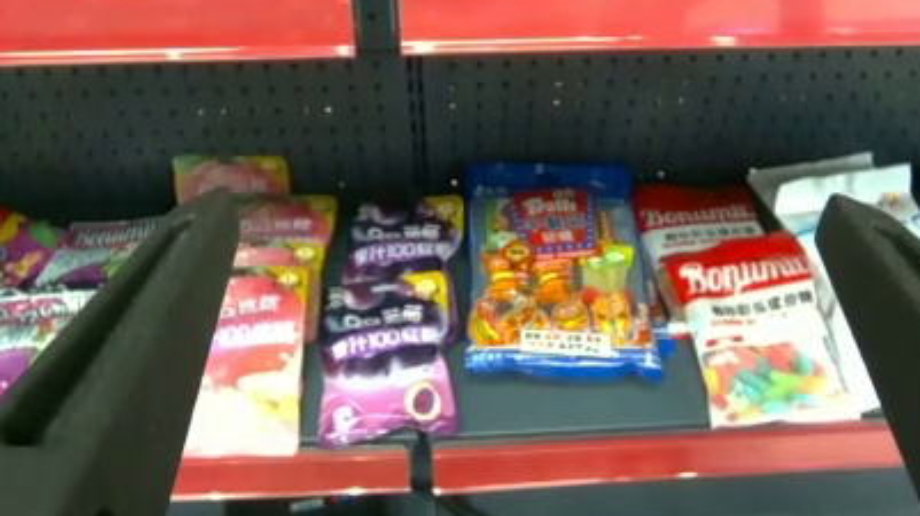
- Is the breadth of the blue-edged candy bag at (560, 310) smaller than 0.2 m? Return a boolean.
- true
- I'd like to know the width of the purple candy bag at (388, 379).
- 0.097 m
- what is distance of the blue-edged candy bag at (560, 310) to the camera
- 0.633 m
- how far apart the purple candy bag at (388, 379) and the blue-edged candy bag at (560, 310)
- 0.153 m
